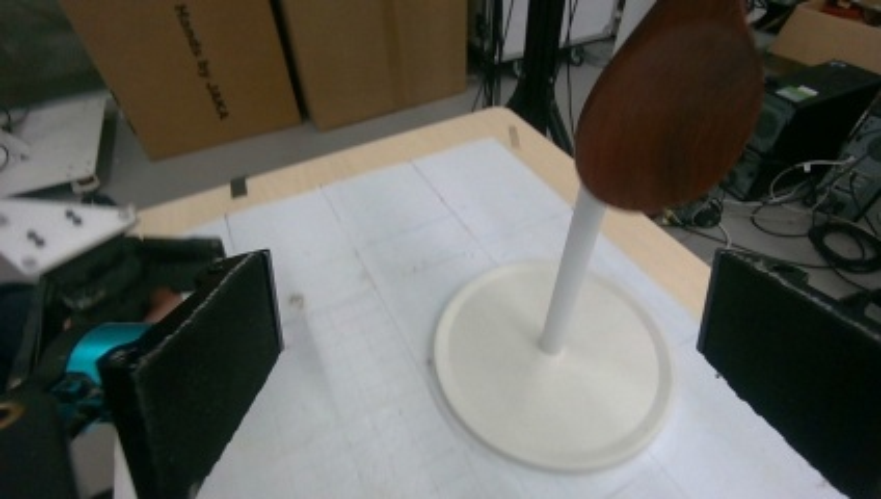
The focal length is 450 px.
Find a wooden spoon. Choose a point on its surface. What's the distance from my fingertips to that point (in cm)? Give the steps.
Where the fingertips would meet: pixel (475, 275), depth ≈ 11.2 cm
Wooden spoon: pixel (674, 100), depth ≈ 19.1 cm
Forward = object depth - fingertip depth = 19.1 - 11.2 = 7.9 cm
Right of the fingertips ≈ 9.1 cm
Down from the fingertips ≈ -6.9 cm
Straight-line distance = sqrt(forward^2 + right^2 + down^2) = sqrt(7.9^2 + 9.1^2 + (-6.9)^2) = 13.9 cm
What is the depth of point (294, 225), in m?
0.540
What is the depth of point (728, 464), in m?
0.331
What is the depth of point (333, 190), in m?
0.587
